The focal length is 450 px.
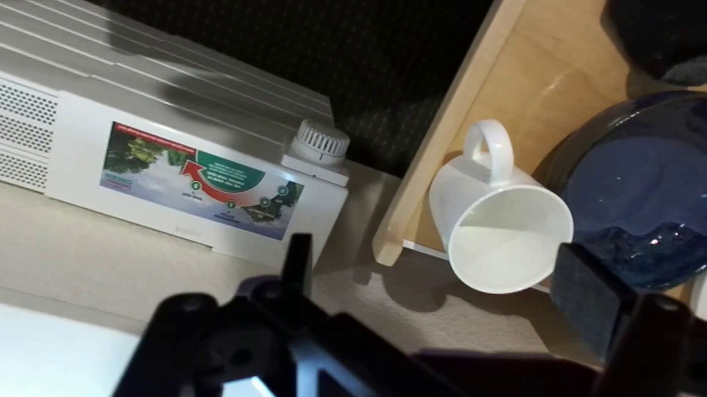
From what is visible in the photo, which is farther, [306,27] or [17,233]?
[306,27]

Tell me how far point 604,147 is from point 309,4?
80.7 cm

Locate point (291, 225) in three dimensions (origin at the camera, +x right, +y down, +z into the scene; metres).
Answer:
(-0.073, 0.032, 0.525)

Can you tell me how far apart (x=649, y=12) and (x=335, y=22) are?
2.590 feet

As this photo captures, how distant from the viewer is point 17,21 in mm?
576

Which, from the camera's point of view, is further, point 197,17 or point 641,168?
point 197,17

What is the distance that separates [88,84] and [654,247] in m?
0.586

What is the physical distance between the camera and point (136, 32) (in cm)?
76.4

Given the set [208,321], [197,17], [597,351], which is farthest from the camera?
[197,17]

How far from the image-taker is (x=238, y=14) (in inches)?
39.69

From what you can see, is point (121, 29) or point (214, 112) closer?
point (214, 112)

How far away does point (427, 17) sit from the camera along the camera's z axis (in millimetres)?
1048

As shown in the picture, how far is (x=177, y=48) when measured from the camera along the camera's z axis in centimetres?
77.5

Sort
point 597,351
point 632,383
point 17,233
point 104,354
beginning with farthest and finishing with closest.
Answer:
1. point 17,233
2. point 104,354
3. point 597,351
4. point 632,383

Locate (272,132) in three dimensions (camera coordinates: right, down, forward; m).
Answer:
(-0.105, -0.085, 0.577)

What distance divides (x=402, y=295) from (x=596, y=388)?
550mm

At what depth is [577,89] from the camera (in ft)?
1.263

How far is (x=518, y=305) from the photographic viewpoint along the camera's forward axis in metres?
0.714

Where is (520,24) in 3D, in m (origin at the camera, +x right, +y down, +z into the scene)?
(0.133, -0.139, 0.358)

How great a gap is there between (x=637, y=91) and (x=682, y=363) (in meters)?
0.376

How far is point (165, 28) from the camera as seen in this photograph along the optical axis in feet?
3.311

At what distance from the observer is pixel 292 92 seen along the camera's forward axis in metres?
0.837

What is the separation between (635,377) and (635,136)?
36.2 cm
